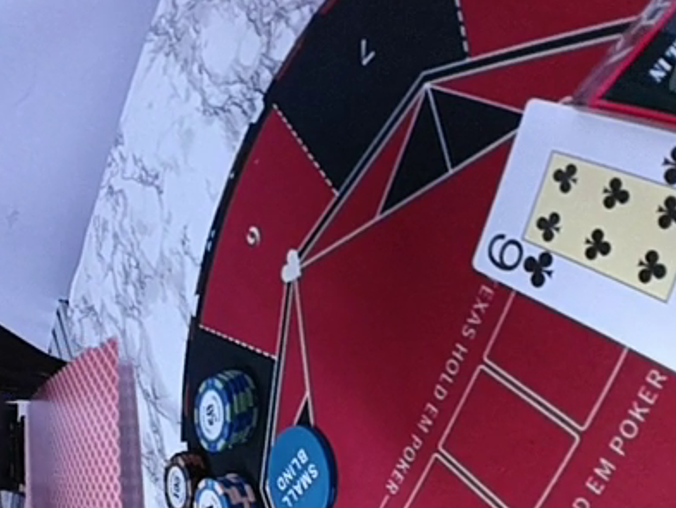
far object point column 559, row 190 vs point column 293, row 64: Point column 293, row 64
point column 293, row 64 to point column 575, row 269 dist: 21 centimeters
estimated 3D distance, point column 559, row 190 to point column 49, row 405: 18 centimeters
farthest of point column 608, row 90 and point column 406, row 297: Point column 406, row 297
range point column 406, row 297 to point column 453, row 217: 4 centimeters
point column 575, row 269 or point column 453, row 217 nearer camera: Point column 575, row 269
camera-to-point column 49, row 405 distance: 17 centimeters
